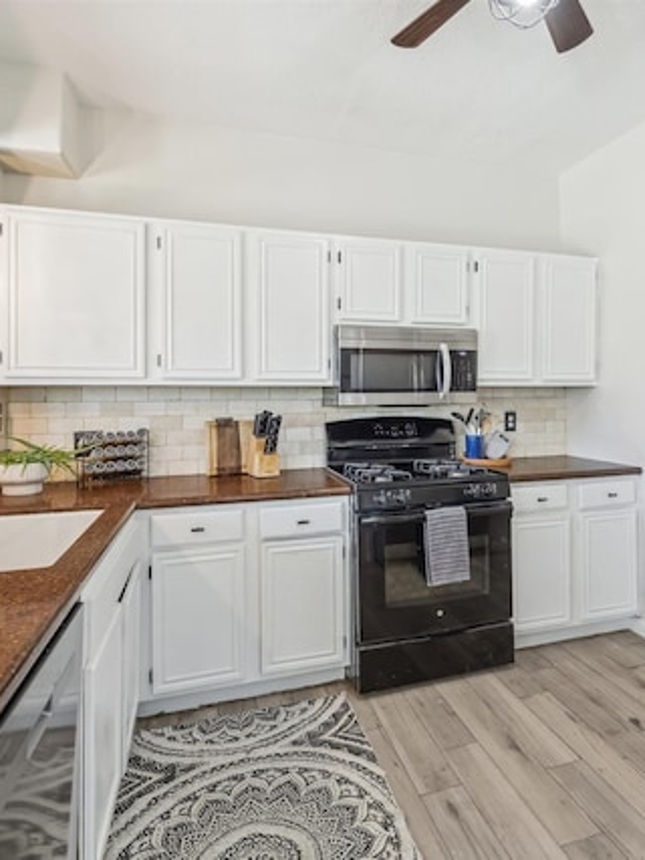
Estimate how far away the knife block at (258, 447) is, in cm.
277.1
